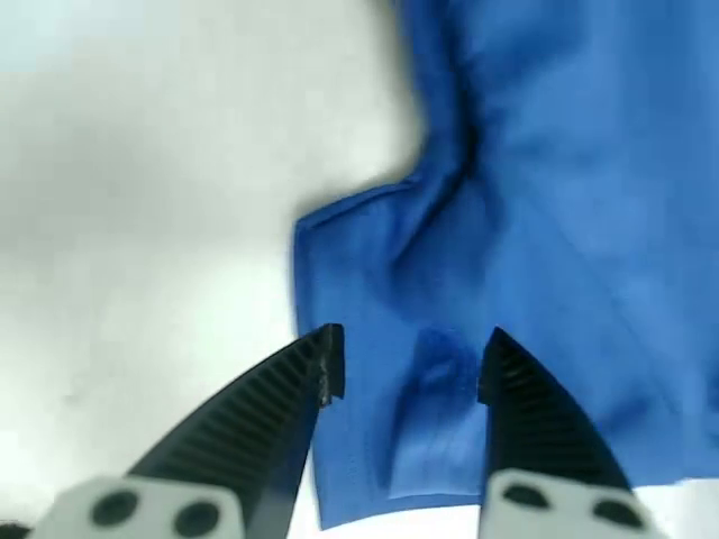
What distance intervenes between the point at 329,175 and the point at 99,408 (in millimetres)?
109

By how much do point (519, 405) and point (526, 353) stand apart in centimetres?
2.0

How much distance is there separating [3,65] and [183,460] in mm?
123

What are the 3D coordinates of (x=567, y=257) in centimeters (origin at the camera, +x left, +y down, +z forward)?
(-6.1, -0.4, 15.8)

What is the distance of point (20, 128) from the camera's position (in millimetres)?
142

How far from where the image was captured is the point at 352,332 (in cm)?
16.4

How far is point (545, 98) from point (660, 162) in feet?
0.142

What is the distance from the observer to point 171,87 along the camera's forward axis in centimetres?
14.2

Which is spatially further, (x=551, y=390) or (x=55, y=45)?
(x=55, y=45)

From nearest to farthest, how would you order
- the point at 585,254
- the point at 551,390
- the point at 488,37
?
the point at 551,390 → the point at 488,37 → the point at 585,254

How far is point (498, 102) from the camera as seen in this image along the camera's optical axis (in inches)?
5.33

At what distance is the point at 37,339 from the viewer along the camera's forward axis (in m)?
0.161

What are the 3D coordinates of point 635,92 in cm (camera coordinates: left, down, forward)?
(-7.4, -5.0, 14.2)

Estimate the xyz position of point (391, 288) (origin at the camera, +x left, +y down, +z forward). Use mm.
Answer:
(-7, 6, 157)

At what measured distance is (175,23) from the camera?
0.137 metres

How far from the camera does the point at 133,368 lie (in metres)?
0.166

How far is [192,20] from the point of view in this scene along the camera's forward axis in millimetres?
137

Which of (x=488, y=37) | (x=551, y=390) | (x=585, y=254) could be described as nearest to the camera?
(x=551, y=390)

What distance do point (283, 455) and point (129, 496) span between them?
2.5 cm

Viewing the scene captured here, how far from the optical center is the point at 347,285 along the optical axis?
159mm

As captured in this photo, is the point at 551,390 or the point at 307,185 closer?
the point at 551,390

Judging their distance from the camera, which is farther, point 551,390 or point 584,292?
point 584,292

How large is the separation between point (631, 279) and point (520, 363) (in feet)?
0.241
